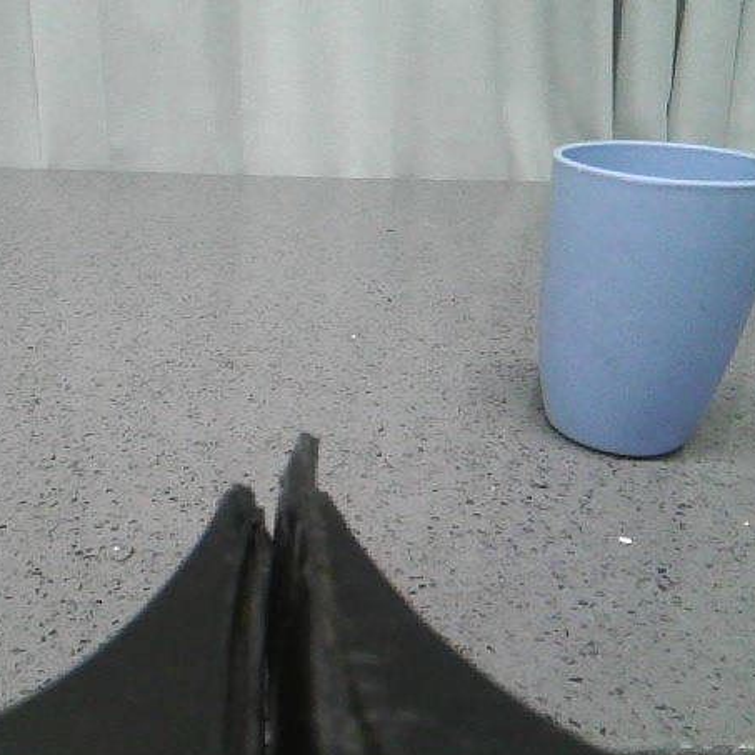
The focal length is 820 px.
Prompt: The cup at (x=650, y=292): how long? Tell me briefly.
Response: Lengthwise, the cup at (x=650, y=292) comes in at around 12.2 centimeters.

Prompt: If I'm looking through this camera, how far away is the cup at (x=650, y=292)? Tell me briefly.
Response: Seen from the camera, the cup at (x=650, y=292) lies at a depth of 27.2 centimeters.

